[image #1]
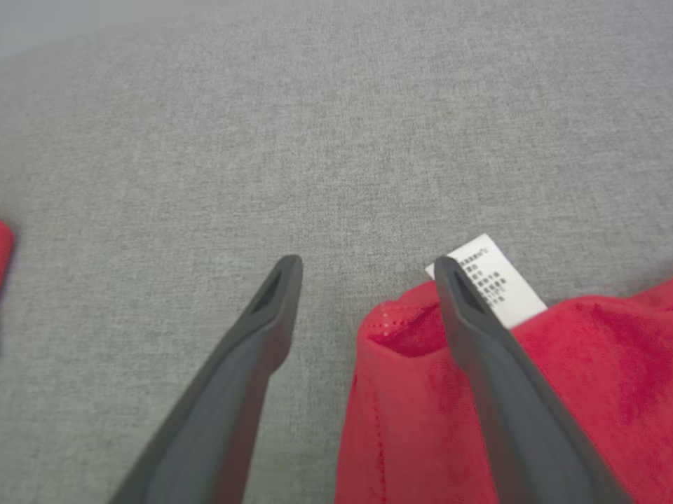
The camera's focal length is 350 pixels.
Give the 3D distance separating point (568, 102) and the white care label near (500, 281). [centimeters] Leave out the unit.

9.7

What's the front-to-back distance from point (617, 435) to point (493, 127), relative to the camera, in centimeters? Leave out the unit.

5.5

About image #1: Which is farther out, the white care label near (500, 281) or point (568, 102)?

point (568, 102)

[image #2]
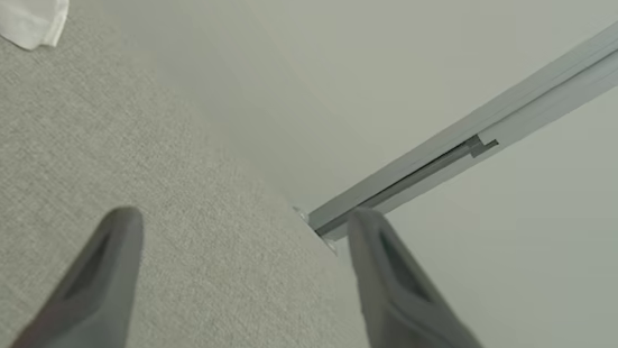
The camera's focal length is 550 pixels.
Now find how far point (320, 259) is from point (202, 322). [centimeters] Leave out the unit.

17.6

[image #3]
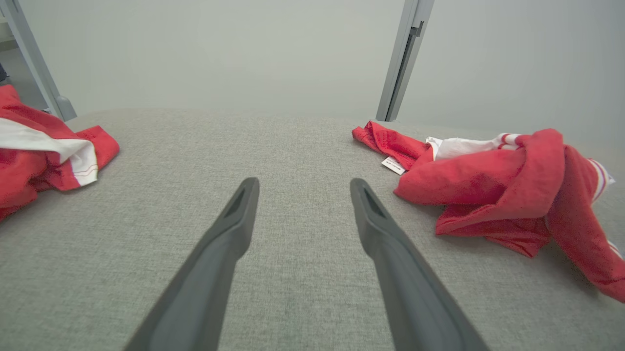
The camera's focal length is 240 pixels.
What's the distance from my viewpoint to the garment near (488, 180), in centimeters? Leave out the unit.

16.6

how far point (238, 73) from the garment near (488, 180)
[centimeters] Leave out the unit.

64.7

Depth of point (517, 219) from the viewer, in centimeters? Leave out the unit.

19.1

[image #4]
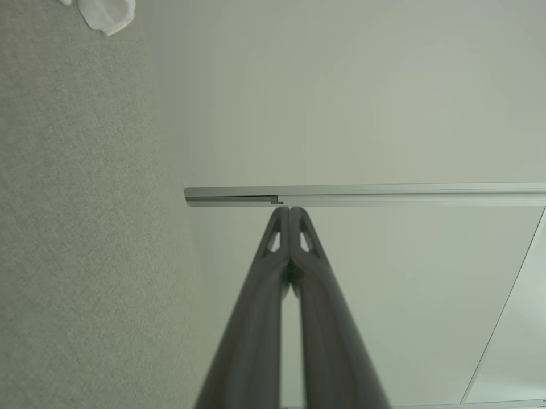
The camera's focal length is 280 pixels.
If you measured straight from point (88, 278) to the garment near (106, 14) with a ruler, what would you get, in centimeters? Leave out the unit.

21.7

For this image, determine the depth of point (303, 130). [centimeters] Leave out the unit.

59.1

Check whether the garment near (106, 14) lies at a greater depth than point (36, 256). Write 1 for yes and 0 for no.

1

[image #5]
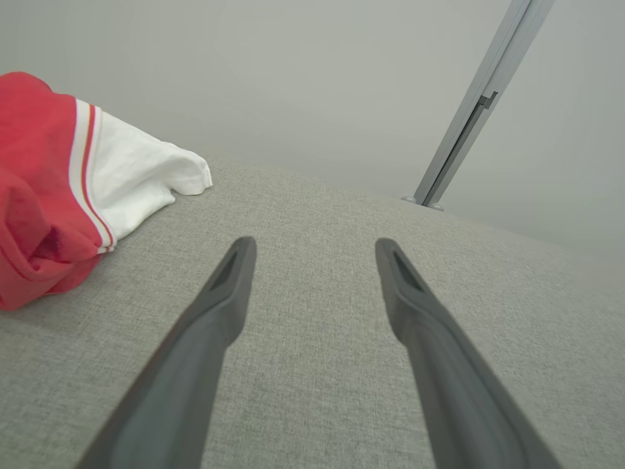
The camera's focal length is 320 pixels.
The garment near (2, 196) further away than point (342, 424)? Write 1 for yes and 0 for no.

0

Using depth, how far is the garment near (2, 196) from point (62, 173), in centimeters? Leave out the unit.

8.1

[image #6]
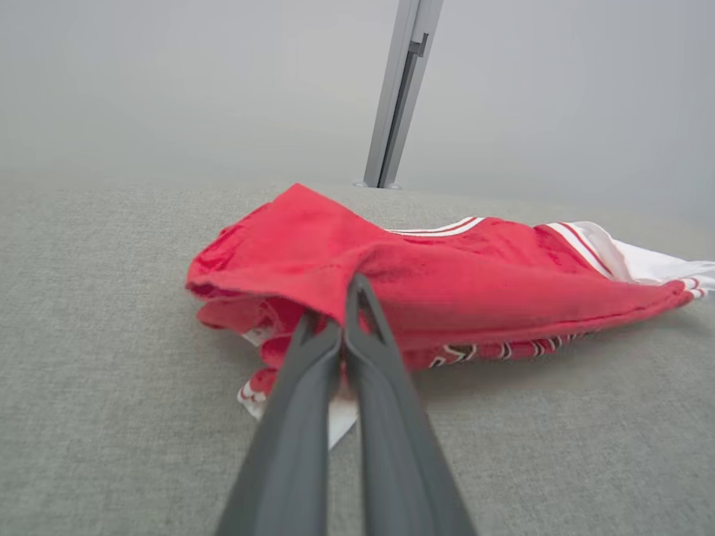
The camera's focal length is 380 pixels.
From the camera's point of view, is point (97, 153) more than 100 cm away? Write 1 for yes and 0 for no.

0

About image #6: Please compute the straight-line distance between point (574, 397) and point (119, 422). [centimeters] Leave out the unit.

23.5

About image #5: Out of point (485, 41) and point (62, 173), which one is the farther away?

point (485, 41)

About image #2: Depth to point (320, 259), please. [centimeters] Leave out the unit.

43.0

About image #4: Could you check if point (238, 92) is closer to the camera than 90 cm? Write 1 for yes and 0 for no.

1

